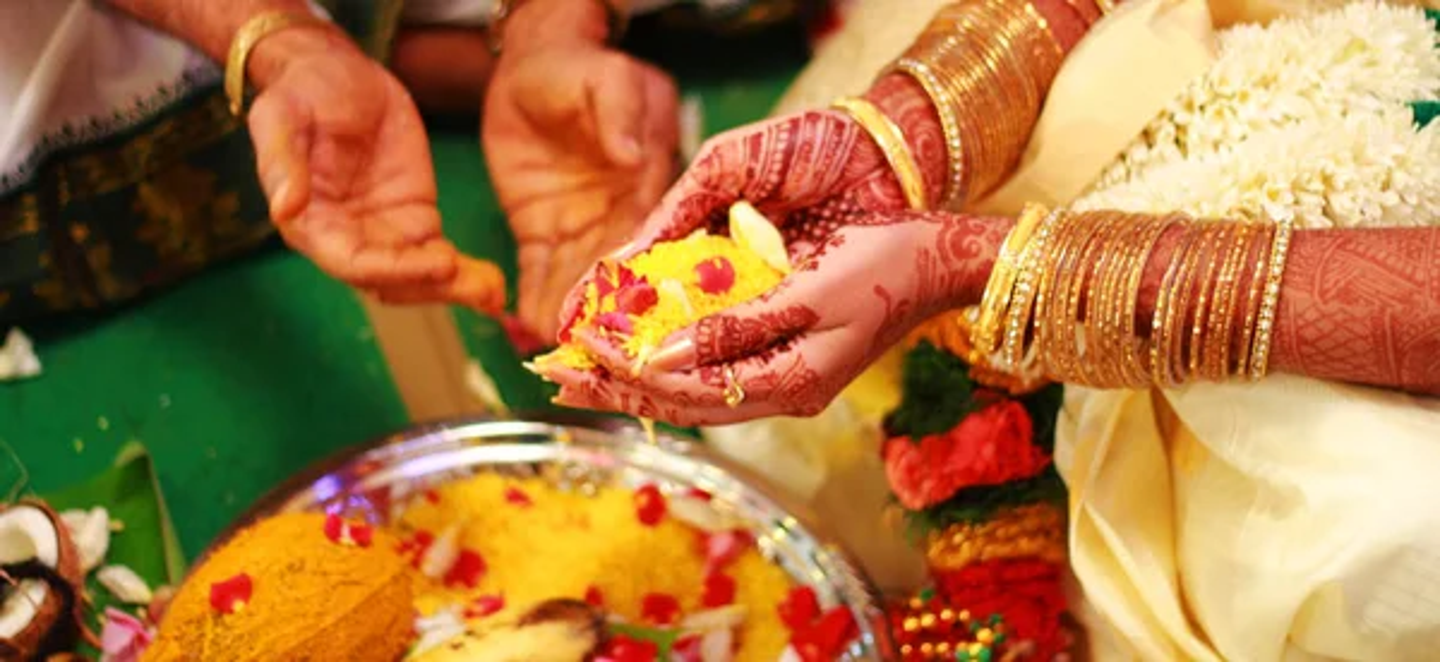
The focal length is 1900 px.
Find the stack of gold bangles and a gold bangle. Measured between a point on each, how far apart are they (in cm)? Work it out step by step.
Stack of gold bangles: pixel (1102, 291), depth ≈ 68.4 cm
Gold bangle: pixel (1026, 293), depth ≈ 69.5 cm
Difference across the image ≈ 2.6 cm
Depth difference = 69.5 - 68.4 = 1.1 cm
Distance = √(difference across the image² + depth difference²) = √(2.6² + 1.1²) = 2.8 cm
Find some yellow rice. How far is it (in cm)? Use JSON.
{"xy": [668, 303], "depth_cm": 69.8}
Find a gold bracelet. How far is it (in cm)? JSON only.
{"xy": [1134, 301], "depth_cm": 68.1}
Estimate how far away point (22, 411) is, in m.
0.885
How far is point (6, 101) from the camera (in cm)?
85.8
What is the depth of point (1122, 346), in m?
0.692
